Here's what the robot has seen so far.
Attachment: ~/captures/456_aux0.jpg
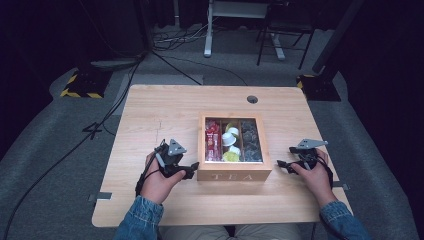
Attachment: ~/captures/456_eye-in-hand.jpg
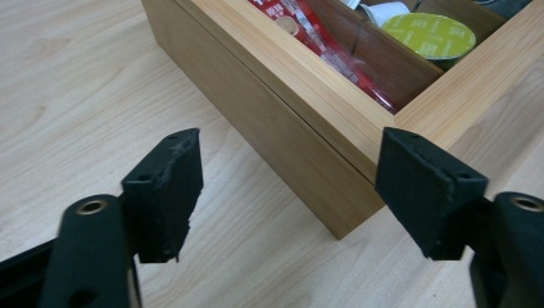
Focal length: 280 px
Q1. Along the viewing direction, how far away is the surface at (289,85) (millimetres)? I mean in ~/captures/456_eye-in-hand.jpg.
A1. ~123 mm

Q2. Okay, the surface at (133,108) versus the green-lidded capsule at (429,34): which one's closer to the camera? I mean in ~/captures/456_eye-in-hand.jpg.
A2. the green-lidded capsule at (429,34)

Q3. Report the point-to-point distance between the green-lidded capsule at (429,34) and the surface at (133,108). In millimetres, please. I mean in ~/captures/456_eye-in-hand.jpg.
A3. ~212 mm

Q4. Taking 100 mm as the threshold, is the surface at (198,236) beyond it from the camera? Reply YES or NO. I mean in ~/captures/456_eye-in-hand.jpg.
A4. YES

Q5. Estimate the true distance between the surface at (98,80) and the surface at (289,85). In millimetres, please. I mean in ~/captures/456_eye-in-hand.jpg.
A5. ~186 mm

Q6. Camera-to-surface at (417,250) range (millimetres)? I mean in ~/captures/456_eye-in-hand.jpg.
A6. ~175 mm

